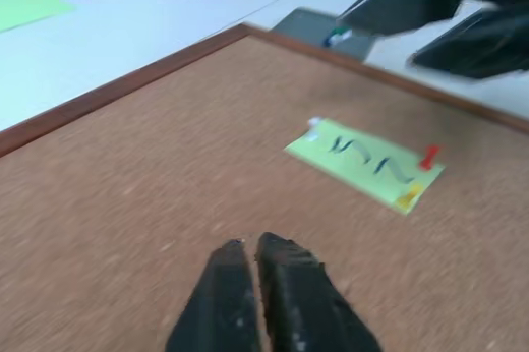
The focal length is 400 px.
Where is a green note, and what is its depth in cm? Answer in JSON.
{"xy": [378, 167], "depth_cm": 22.8}
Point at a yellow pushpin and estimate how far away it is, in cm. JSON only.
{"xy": [403, 200], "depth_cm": 20.9}
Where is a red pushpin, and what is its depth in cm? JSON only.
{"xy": [426, 164], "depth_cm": 23.4}
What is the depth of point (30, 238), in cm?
17.3
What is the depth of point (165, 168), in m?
0.213
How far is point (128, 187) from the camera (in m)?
0.200
